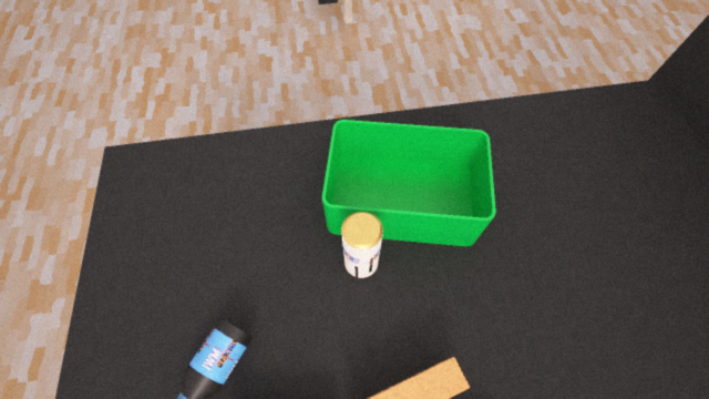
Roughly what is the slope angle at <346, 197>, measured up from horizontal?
~0 deg

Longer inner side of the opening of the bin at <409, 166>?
~23.7 cm

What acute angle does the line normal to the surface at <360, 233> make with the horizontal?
~90 deg

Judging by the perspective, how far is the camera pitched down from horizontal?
~62 deg

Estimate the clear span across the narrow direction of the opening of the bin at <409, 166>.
~15.0 cm

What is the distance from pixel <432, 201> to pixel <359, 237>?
~21.7 cm

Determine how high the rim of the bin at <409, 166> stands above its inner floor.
~9.6 cm

